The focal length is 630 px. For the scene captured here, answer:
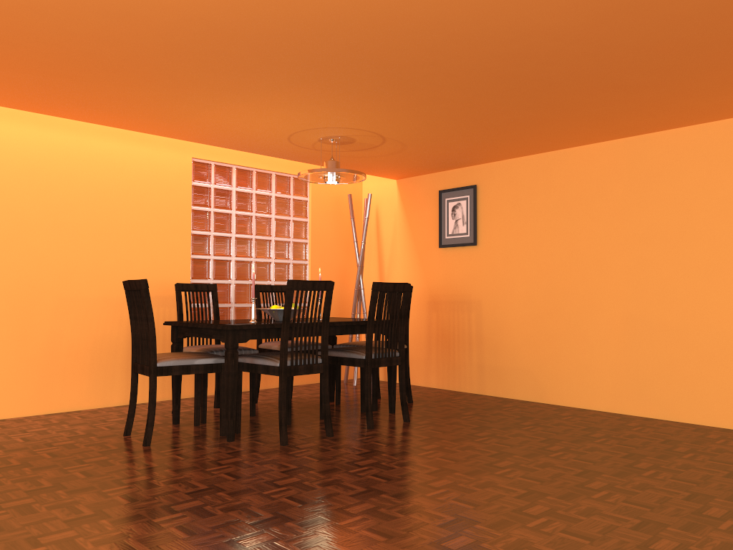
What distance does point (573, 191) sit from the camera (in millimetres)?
4201

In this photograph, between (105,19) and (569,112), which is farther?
(569,112)

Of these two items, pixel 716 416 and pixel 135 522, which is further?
pixel 716 416

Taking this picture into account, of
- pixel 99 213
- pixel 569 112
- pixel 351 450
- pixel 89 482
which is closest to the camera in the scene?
pixel 89 482

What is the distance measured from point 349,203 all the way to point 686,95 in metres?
2.77

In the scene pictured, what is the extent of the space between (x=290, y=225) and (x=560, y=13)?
3.24 meters

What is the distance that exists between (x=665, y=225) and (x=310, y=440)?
7.91 ft

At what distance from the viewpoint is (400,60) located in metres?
2.68

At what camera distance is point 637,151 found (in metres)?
3.90

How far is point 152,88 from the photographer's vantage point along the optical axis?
305cm

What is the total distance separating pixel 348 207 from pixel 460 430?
2671mm

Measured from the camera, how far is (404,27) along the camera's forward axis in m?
2.35

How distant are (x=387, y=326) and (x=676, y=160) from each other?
196 centimetres

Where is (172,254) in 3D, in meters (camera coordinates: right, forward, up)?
(-1.35, 4.44, 0.14)

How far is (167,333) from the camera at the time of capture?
4396mm

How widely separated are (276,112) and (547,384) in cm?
252

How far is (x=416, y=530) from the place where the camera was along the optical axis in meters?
1.95

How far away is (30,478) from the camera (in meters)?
2.49

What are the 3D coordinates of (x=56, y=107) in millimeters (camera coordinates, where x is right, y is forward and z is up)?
(-1639, 3353, 887)

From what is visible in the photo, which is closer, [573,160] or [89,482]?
[89,482]

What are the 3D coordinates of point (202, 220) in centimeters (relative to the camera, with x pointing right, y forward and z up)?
(-119, 463, 40)

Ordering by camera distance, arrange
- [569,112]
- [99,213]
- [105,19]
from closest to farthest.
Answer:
[105,19], [569,112], [99,213]

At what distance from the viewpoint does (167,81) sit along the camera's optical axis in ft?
9.67
